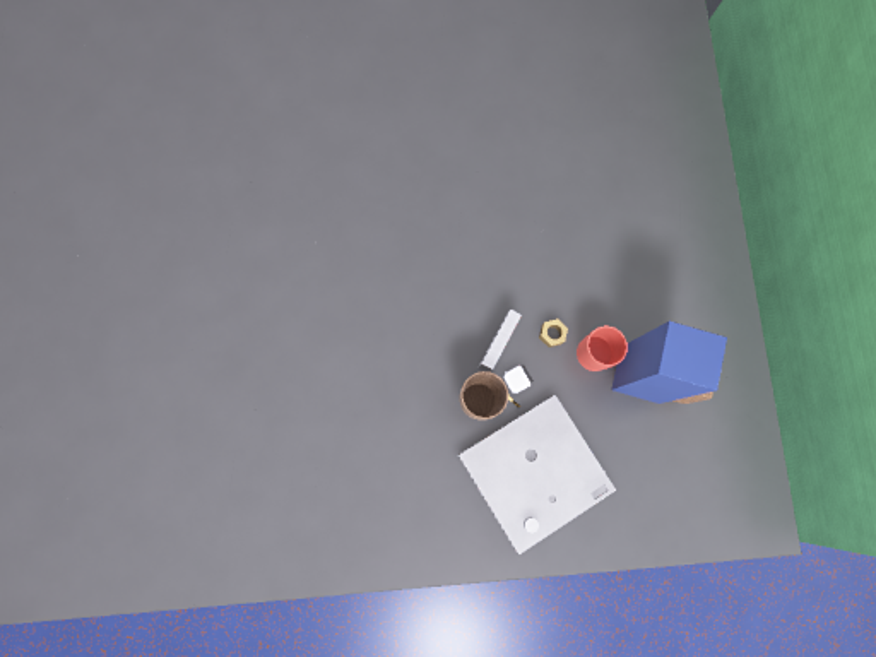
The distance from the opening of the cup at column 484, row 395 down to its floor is 83 mm.
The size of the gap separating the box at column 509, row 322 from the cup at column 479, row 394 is 13 mm.
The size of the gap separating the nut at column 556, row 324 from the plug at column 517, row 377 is 51 mm.
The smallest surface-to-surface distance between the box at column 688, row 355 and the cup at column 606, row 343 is 9 mm.
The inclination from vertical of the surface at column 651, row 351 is 0 deg.
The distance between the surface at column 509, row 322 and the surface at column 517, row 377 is 90 mm.
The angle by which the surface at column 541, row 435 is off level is 0 deg.
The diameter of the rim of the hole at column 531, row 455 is 19 mm.
